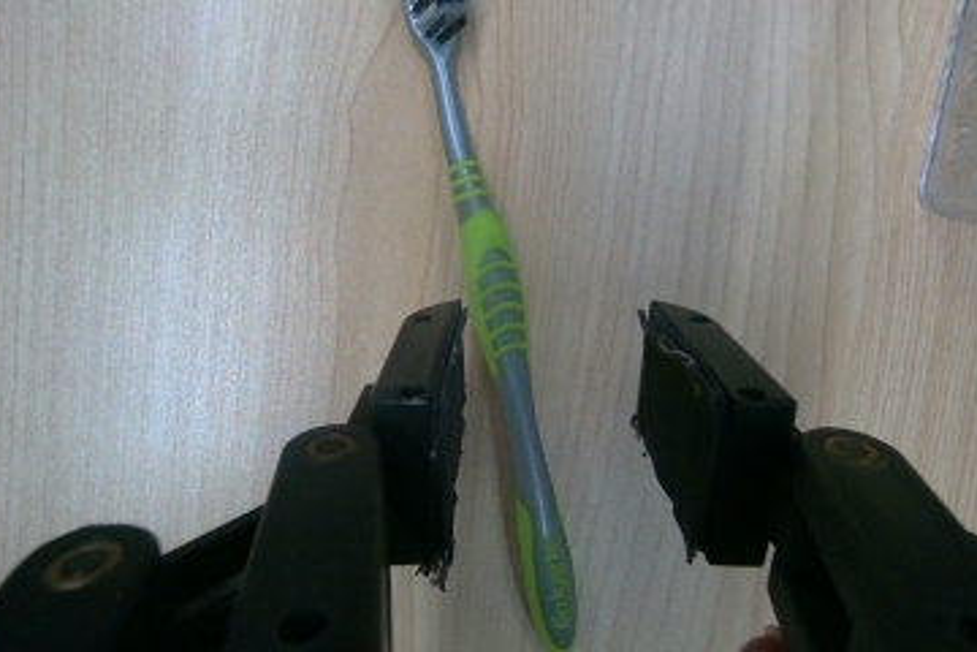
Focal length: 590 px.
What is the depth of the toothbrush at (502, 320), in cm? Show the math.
Real span ≈ 1.1 cm
Endpoints: (477, 326), (525, 316)
Span in the image = √((525 - 477)² + (326 - 316)²) = 49 px
Distance = focal length × real span / span in the image = 590 × 1.1 / 49 = 13.2 cm
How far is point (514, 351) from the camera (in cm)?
13.8
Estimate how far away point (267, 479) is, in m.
0.14
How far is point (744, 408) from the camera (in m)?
0.07
